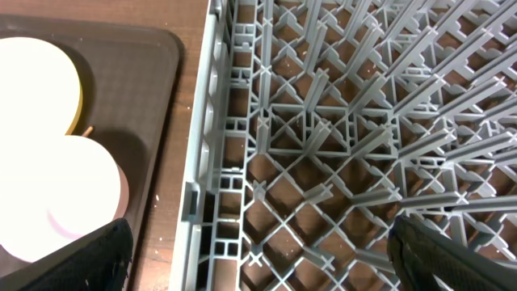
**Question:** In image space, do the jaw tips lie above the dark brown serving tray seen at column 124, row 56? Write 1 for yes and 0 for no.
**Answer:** 0.

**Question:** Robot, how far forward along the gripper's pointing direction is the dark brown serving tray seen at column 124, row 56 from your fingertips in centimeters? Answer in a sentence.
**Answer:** The remaining forward travel before the fingers are even with the dark brown serving tray is 29cm.

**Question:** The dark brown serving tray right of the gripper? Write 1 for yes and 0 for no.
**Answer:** 0

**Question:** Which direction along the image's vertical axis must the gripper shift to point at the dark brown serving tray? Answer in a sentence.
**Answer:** In image space, the end effector points at the dark brown serving tray after moving up.

